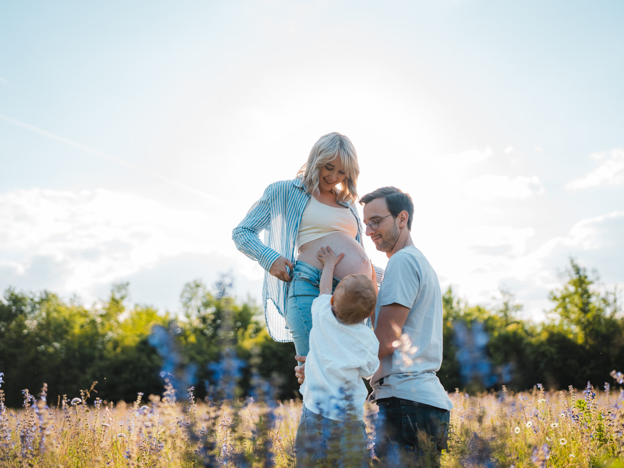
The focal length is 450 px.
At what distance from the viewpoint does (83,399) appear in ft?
12.3

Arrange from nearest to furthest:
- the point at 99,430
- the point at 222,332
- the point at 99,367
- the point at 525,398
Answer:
1. the point at 222,332
2. the point at 99,430
3. the point at 525,398
4. the point at 99,367

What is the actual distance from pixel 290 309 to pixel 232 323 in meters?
0.87

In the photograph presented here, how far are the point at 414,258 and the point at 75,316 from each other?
3222cm

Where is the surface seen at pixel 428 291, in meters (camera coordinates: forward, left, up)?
(2.87, -0.74, -0.36)

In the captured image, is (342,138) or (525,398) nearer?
(342,138)

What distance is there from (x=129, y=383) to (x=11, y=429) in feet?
60.5

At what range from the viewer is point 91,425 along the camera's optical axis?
435 cm

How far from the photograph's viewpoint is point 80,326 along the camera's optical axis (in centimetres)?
3285

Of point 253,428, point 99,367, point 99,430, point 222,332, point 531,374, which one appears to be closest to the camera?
point 222,332

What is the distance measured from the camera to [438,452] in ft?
8.23

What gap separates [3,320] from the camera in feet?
91.3

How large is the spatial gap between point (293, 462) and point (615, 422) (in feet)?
9.81

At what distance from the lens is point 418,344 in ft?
9.14

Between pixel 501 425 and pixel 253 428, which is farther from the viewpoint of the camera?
pixel 253 428

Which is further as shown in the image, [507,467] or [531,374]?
[531,374]

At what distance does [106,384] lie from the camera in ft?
69.2

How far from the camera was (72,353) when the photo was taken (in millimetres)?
23056

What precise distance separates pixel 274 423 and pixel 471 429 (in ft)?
5.43

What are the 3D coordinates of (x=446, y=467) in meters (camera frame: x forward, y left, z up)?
(2.56, -0.76, -1.33)

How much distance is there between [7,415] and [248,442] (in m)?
2.60

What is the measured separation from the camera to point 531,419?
4732mm

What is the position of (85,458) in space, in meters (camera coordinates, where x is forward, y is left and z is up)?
(3.45, 1.74, -1.73)
